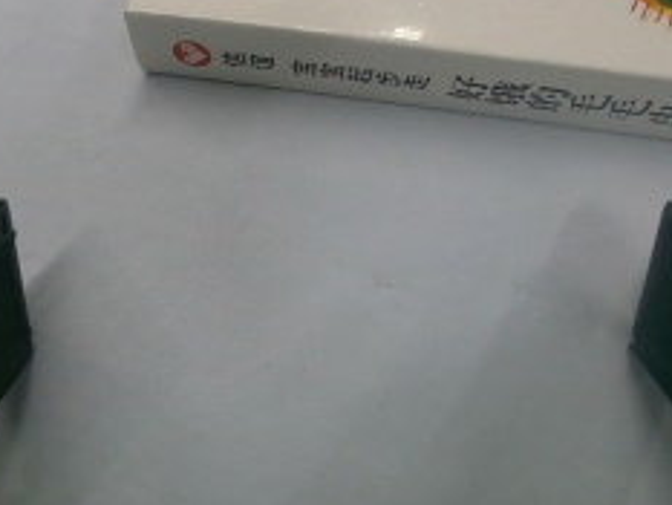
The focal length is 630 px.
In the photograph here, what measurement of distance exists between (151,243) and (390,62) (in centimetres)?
4.9

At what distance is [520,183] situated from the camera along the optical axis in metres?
0.109

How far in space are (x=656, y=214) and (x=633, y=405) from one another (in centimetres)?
3.3

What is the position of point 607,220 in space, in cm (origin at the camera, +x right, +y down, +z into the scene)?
(4.5, -0.5, 10.8)

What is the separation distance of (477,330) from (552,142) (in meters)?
0.038

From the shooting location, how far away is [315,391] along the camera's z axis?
9.4cm

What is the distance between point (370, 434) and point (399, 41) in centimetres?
6.1

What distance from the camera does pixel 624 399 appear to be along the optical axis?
0.097m

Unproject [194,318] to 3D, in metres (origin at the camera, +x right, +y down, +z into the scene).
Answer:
(-0.022, 0.010, 0.096)

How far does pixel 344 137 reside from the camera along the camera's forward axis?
4.34 inches

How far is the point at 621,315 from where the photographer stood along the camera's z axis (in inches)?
4.01

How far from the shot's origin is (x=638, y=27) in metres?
0.104

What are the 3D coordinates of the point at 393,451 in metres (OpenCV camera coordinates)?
(0.008, 0.029, 0.091)

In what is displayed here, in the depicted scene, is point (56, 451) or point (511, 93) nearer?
point (56, 451)

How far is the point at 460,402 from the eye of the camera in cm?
9.5

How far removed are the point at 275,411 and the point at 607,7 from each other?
85 mm

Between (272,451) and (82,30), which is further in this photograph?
(82,30)

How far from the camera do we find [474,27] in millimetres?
102

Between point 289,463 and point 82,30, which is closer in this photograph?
point 289,463

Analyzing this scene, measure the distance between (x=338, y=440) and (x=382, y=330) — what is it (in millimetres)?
18

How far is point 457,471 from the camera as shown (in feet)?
0.299
